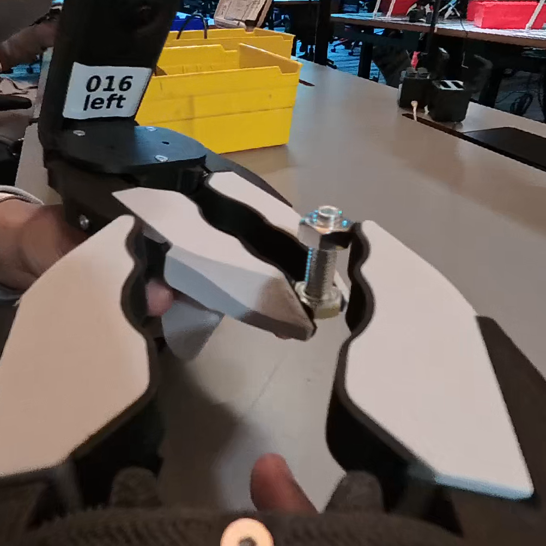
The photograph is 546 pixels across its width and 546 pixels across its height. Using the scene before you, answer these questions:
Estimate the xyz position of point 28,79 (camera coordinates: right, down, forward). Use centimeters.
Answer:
(-57.7, -45.4, 96.7)

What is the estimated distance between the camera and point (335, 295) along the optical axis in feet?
0.510

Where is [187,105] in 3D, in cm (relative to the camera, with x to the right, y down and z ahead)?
(-10.1, -19.3, 48.8)

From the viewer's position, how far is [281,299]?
5.91 inches

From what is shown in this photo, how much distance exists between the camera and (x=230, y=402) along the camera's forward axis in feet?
0.781

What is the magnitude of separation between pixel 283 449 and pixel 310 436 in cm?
1.6

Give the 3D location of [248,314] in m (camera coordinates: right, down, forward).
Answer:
(-0.009, 0.013, 0.150)

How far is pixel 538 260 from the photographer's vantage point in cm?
36.5

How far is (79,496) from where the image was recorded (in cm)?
6.6

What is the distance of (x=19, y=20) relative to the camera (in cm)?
80.7

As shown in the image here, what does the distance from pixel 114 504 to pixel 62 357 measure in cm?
3.0

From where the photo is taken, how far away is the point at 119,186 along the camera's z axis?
0.178m

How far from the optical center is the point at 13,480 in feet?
0.200

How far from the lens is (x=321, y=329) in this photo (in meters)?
0.288
